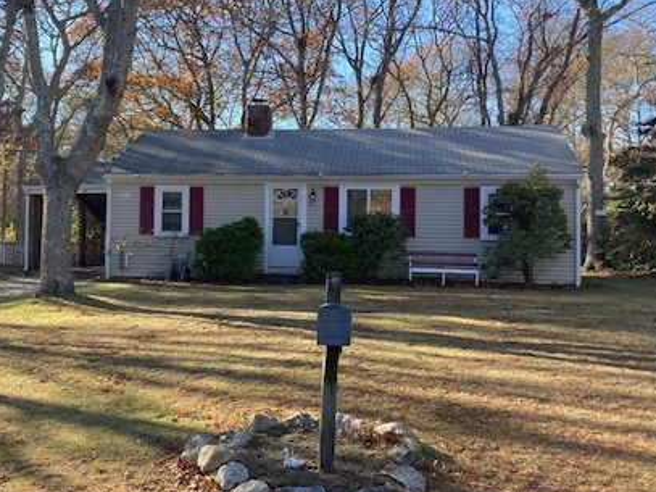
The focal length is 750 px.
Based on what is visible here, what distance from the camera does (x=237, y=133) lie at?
20.5 m

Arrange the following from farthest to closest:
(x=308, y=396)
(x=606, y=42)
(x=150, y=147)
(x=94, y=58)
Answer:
(x=606, y=42) > (x=94, y=58) > (x=150, y=147) > (x=308, y=396)

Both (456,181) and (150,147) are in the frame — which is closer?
(456,181)

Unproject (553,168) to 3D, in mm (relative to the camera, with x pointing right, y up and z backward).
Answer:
(4892, 1685, -16472)

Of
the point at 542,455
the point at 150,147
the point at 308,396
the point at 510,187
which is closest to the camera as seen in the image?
the point at 542,455

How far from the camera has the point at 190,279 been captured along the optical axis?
16.9 meters

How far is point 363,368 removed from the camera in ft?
22.6

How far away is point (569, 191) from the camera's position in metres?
16.3

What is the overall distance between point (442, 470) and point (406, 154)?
46.0ft

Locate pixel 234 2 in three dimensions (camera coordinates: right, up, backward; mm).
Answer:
(-3512, 9137, -27972)

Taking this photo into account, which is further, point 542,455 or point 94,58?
point 94,58

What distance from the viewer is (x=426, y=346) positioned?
820 centimetres

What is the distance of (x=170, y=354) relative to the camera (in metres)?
7.53

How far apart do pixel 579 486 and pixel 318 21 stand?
27298mm

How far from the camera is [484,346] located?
836 cm

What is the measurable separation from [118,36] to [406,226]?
762 centimetres

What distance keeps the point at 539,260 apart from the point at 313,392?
1122 cm

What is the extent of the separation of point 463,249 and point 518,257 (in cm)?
140

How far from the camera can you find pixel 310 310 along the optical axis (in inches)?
446

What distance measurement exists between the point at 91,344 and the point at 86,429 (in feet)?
10.3

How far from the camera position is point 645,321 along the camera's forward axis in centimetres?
1062

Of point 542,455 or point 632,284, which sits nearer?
point 542,455

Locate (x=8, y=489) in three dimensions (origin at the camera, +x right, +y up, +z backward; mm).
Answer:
(-1768, -1346, -4157)
